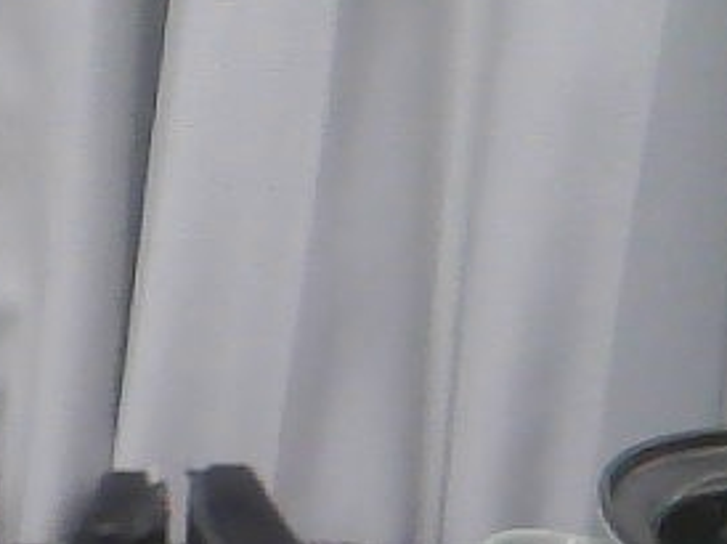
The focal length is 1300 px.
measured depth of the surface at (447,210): 27.9 inches.
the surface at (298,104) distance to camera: 25.4 inches.
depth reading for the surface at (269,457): 27.0 inches.
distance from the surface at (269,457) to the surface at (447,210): 6.4 inches.
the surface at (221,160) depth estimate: 25.4 inches.
